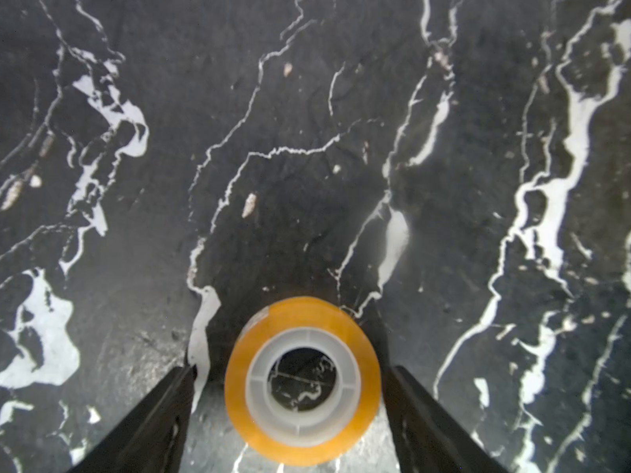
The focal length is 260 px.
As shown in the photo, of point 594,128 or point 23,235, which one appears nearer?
point 23,235

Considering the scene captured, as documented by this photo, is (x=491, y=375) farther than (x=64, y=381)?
Yes

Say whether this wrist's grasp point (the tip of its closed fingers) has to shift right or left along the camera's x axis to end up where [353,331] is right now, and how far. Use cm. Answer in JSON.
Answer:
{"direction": "right", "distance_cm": 2.2}

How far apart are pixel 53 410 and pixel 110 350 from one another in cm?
3.0

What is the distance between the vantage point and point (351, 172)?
9.5 cm

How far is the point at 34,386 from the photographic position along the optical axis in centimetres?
8.7

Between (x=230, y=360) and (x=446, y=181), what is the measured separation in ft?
0.315

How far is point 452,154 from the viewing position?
0.099 meters

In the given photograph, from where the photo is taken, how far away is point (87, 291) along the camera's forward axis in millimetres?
87

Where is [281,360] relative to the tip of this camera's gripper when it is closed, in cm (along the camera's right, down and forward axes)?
(-0.4, -0.6, 0.2)

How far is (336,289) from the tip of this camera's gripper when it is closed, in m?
0.035

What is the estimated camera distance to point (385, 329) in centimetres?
10.2

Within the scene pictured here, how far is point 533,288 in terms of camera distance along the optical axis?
4.25 inches

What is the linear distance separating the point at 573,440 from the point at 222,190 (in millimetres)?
162

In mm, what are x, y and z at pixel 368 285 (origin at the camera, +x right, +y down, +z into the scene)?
(19, 17, 99)

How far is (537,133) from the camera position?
10.3 centimetres

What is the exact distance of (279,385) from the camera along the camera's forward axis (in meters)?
0.098

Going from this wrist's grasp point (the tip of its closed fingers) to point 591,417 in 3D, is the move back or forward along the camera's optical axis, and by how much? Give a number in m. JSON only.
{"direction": "forward", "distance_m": 0.020}

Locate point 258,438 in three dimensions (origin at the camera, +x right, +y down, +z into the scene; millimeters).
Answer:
(-20, 64, 89)

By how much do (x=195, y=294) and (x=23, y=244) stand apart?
61mm

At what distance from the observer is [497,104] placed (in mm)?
100

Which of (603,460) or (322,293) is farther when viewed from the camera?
(603,460)

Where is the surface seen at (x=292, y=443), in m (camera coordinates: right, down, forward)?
(-0.008, 0.065, 0.090)

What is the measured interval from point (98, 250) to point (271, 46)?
0.294ft

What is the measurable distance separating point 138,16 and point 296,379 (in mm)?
130
